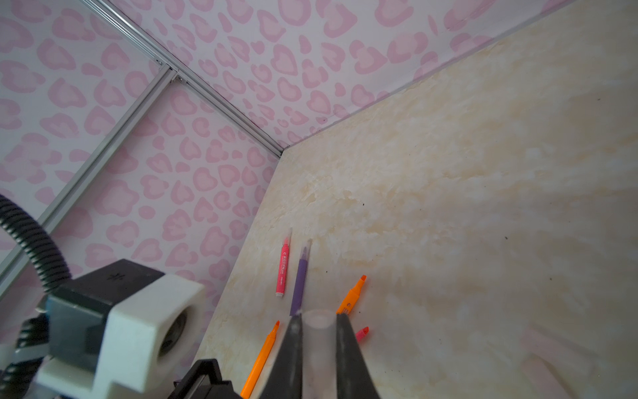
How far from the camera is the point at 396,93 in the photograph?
474 millimetres

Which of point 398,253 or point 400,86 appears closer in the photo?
point 398,253

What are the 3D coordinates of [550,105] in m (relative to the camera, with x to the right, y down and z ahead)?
(0.264, -0.101, 0.252)

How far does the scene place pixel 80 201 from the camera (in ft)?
1.719

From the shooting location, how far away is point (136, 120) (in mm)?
575

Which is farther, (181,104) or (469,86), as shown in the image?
(181,104)

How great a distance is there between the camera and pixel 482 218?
0.810 feet

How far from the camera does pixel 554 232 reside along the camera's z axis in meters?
0.200

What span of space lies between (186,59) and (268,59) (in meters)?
0.275

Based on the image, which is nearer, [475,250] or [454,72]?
[475,250]

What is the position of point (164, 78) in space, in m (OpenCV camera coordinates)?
(-0.430, -0.323, 0.629)

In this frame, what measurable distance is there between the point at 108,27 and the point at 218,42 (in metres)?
0.298

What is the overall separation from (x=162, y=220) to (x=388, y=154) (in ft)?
2.034

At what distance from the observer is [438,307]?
0.237 m

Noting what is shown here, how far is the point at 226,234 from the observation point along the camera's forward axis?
2.411 feet

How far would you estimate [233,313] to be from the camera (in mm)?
529

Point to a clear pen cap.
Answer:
(318, 333)

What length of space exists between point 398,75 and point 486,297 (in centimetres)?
43.5
